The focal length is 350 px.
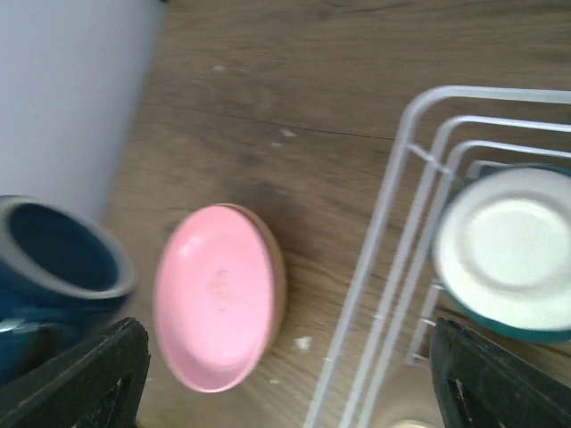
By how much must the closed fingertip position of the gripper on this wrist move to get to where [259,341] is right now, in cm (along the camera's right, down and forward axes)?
(-2.6, 9.2, 24.7)

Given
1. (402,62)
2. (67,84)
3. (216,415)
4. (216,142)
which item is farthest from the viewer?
(67,84)

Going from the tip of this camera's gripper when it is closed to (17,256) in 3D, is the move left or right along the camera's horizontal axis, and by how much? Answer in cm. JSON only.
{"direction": "left", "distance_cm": 11.4}

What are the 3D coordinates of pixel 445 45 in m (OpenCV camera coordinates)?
(0.147, -0.152, 0.312)

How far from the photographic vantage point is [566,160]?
248 mm

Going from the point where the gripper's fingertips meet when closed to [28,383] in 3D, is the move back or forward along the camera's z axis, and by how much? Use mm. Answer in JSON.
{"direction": "back", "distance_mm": 36}

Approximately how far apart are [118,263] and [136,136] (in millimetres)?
492

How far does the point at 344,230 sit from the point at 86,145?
0.570 m

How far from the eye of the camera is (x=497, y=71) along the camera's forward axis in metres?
0.283

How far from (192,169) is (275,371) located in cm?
30.0

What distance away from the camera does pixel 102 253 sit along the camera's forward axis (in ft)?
0.626

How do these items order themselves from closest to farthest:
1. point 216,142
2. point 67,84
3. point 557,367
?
1. point 557,367
2. point 216,142
3. point 67,84

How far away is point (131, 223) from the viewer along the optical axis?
59.4 centimetres

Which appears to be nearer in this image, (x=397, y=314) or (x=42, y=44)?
(x=397, y=314)

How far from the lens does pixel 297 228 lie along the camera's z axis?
1.255 ft

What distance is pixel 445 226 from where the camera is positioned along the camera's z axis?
0.738 feet

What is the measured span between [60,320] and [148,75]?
58.8 centimetres

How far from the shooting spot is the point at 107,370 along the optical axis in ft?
0.244

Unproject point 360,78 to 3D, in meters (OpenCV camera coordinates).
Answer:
(0.080, -0.142, 0.361)

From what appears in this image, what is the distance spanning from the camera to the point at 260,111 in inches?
17.44

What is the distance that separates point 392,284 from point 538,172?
15.3 centimetres

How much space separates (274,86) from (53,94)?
1.422ft

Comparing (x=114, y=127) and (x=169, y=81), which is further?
(x=114, y=127)

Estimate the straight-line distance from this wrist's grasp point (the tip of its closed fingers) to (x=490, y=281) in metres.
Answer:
0.156

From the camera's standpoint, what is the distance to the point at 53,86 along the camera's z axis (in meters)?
0.603

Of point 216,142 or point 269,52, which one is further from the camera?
point 216,142

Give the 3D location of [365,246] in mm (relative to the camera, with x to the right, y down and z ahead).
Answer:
(78, 31, 332)
